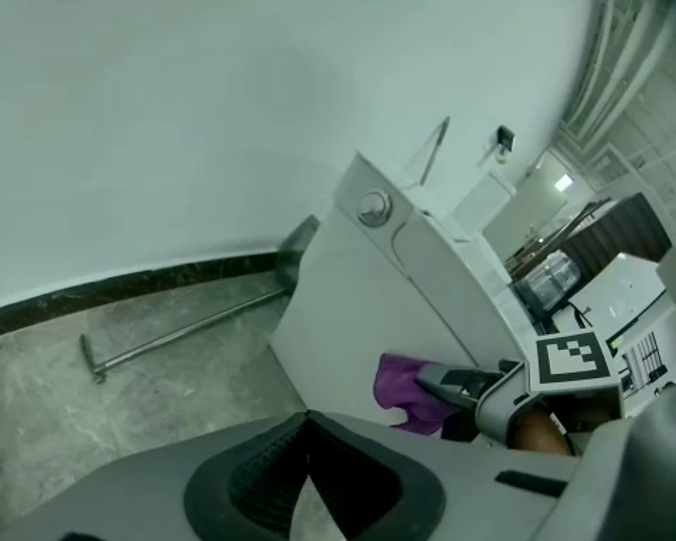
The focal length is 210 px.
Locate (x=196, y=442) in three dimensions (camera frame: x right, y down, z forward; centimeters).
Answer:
(-5.4, 6.7, 5.6)

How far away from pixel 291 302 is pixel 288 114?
401mm

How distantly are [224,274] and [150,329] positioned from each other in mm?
282

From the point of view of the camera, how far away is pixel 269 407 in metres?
0.436

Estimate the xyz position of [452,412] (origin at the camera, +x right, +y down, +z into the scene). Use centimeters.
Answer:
(13.5, 15.2, 19.9)

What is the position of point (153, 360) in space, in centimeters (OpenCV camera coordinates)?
(-41.5, 19.5, 34.9)

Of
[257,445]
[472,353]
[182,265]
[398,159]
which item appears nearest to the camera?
[257,445]

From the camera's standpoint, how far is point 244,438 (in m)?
0.064

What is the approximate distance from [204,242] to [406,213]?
48.8cm

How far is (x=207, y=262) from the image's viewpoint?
1.768ft

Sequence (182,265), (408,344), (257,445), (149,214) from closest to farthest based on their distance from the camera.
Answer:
(257,445)
(408,344)
(149,214)
(182,265)

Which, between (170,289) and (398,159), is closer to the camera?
(170,289)

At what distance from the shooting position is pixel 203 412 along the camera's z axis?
34.1 cm

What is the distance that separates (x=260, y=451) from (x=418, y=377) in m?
0.201

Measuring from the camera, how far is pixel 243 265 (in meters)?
0.653

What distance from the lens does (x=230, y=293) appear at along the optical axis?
2.004 ft

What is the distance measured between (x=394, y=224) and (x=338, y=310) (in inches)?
6.74

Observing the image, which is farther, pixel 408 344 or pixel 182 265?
pixel 182 265

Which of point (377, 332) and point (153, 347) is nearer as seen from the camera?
point (377, 332)

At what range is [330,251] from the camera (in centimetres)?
35.4

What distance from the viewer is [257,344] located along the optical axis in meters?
0.539

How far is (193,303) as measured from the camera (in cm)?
51.3

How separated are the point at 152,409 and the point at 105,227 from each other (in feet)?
1.282
